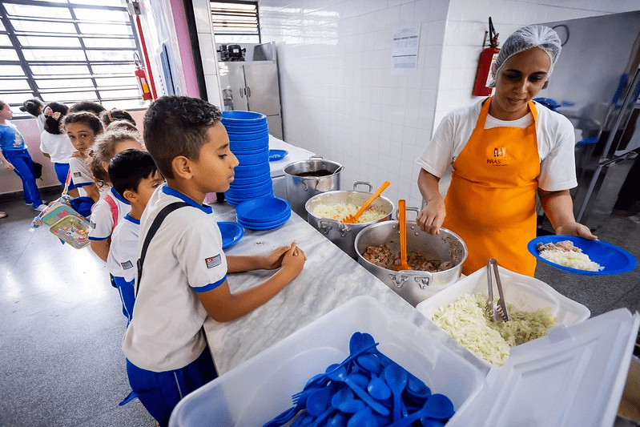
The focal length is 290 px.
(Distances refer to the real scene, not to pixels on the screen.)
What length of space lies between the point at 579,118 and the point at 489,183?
2.69 meters

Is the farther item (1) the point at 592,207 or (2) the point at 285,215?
(1) the point at 592,207

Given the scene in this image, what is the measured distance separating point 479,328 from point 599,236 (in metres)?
3.87

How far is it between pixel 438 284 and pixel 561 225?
76cm

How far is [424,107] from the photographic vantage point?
2.73 m

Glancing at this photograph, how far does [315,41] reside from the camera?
4.07 m

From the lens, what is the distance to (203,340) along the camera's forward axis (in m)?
1.04

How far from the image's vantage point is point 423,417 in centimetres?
59

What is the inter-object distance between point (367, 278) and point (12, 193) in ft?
25.1

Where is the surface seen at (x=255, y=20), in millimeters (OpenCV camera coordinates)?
(-1339, -4034, 6023)

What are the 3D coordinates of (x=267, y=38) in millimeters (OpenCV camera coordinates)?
(-1031, -3421, 5621)

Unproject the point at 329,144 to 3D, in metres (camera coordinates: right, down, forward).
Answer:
(0.15, -1.05, 4.38)

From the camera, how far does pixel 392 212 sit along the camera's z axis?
152cm

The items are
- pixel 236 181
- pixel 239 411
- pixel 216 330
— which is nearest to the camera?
pixel 239 411

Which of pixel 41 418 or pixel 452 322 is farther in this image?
pixel 41 418

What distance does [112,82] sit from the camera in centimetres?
668

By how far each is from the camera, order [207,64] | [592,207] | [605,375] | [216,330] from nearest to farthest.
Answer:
[605,375] → [216,330] → [207,64] → [592,207]

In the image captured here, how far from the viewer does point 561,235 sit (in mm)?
1173

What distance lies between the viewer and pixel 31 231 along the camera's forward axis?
440 cm

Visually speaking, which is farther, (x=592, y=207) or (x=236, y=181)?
(x=592, y=207)

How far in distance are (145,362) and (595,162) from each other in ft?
14.2

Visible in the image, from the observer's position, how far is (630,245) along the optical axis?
335 centimetres

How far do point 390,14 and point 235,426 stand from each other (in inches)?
132
